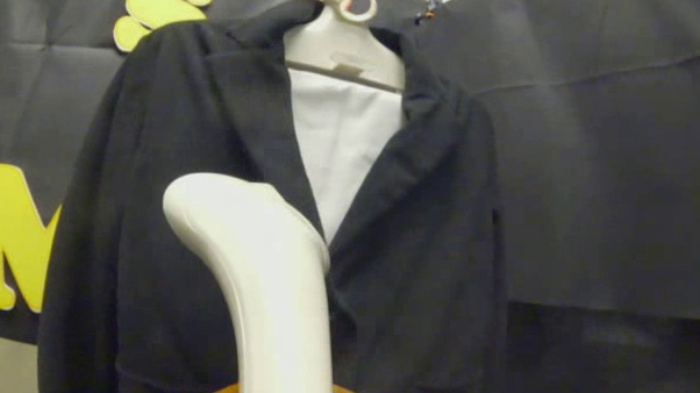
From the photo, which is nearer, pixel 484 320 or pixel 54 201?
pixel 484 320

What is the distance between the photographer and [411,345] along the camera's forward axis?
286 millimetres

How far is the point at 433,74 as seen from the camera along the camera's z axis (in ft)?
1.207

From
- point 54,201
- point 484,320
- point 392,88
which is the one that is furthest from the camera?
point 54,201

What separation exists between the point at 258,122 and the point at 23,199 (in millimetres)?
507

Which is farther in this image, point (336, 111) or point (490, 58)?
point (490, 58)

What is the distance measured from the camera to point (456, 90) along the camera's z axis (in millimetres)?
402

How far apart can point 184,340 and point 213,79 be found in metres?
0.227

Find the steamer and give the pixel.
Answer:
(265,324)

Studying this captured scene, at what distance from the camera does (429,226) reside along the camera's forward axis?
324 millimetres

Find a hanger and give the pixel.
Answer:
(342, 41)

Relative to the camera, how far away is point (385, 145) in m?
0.317

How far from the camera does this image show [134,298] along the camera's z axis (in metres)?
0.223

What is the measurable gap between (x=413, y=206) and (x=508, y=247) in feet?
0.903

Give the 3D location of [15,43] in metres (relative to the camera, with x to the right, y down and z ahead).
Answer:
(-0.594, -0.368, 0.422)

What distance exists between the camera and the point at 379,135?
1.079 feet

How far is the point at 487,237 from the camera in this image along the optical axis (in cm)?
34.4

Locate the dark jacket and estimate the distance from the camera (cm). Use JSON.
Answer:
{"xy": [187, 264], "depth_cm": 23.7}

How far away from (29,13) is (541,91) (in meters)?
0.937

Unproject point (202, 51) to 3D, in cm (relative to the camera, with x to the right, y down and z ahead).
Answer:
(-11.8, -14.5, 27.8)
